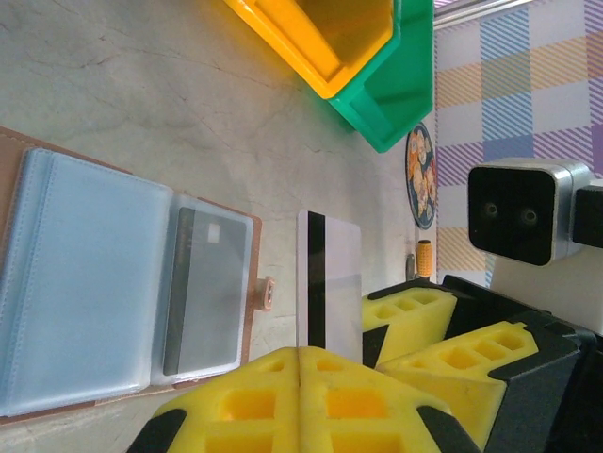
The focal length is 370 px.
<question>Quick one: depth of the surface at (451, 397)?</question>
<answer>4 in.</answer>
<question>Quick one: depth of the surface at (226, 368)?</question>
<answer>9 in.</answer>
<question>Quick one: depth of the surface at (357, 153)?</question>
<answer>16 in.</answer>
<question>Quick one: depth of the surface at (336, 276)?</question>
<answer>5 in.</answer>
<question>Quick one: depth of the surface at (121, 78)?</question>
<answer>7 in.</answer>
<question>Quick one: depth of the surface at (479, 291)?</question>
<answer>7 in.</answer>
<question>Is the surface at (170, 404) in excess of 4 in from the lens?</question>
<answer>No.</answer>
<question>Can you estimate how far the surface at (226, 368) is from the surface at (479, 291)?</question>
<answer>6 in.</answer>
